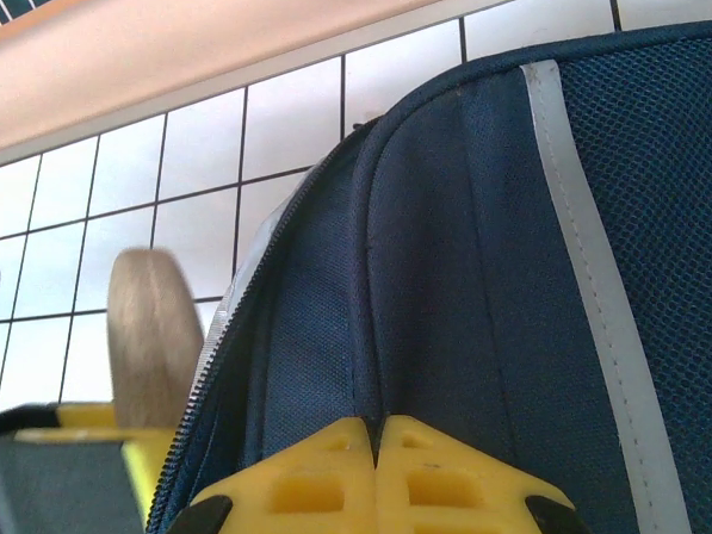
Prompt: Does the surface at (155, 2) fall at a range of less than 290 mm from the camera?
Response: No.

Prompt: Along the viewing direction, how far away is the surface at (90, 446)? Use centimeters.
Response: The camera is 13.4 cm from the surface at (90, 446).

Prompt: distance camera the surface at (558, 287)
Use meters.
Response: It's roughly 0.141 m from the lens.

